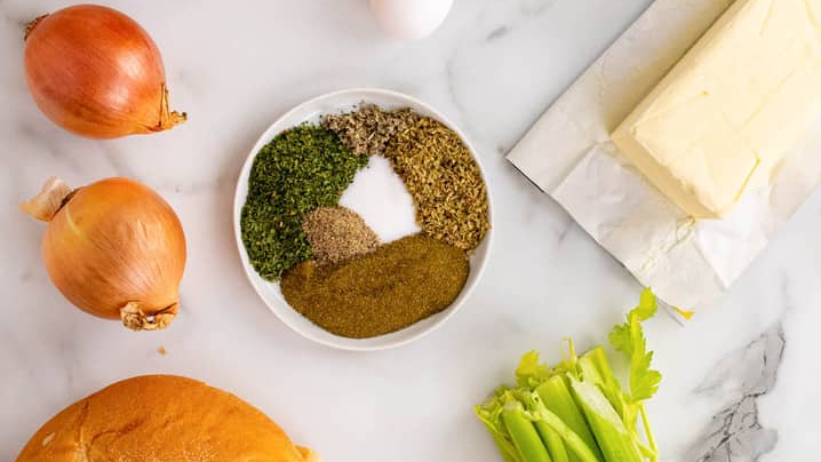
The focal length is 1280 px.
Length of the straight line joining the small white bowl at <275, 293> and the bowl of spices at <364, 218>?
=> 5.8 centimeters
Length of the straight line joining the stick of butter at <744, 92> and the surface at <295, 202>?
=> 22.6 centimeters
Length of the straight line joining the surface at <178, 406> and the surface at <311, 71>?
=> 18.4 centimeters
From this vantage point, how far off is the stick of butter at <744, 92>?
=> 62.4 centimeters
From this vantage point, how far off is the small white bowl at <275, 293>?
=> 63.8 centimeters
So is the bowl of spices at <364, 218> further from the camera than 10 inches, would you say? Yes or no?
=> yes
